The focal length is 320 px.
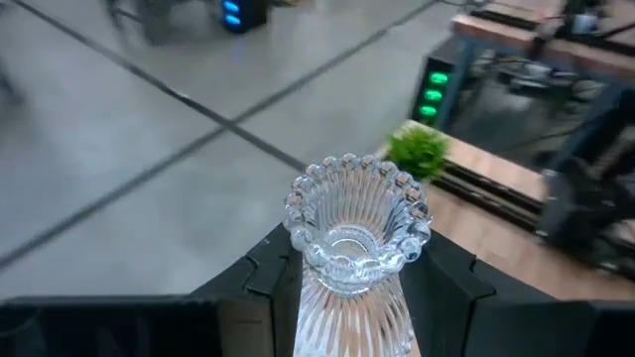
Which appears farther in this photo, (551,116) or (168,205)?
(551,116)

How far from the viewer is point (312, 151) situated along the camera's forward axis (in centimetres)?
206.0

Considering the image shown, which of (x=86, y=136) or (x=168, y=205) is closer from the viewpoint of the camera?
(x=168, y=205)

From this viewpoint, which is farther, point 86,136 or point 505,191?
point 86,136

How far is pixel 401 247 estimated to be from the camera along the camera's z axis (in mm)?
88

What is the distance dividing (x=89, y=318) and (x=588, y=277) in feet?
2.361

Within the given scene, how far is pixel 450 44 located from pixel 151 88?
7.247 feet

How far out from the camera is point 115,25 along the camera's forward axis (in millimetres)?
3225

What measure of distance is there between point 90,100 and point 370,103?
2.066 metres

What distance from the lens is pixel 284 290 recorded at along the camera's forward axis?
74 mm

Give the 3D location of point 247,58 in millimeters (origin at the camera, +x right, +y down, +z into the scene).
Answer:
(-652, -1116, 2899)

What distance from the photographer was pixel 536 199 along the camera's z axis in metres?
0.640

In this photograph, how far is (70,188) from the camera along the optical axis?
1.747 metres

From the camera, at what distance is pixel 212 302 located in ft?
0.124

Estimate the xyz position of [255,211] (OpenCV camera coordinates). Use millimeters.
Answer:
(-338, 160, 1698)

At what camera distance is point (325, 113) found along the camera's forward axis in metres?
2.353

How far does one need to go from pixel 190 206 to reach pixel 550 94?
2.567 meters
